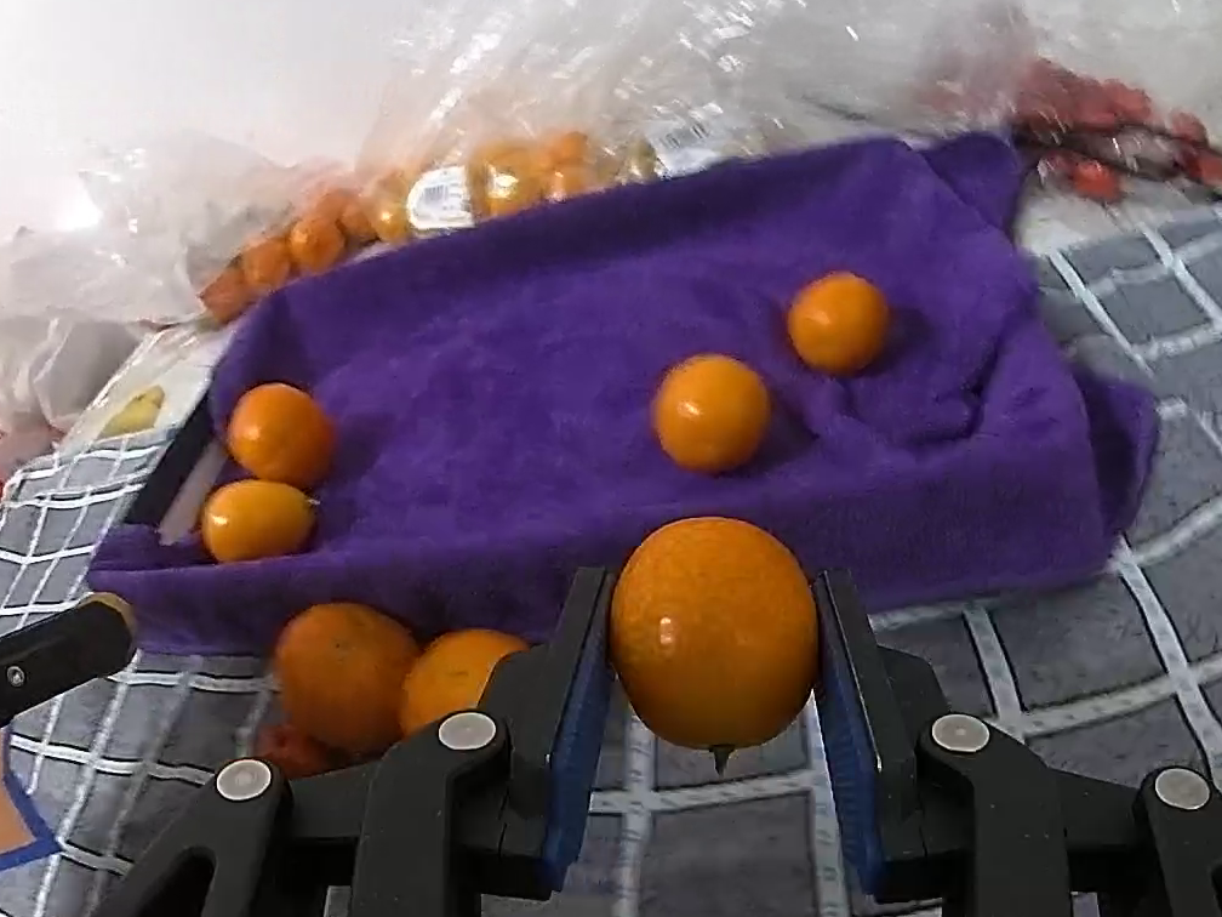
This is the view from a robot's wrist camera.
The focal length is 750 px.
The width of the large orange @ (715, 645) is 0.030 m.
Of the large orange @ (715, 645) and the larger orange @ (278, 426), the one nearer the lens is the large orange.
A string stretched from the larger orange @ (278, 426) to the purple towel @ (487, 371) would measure 0.090 m.
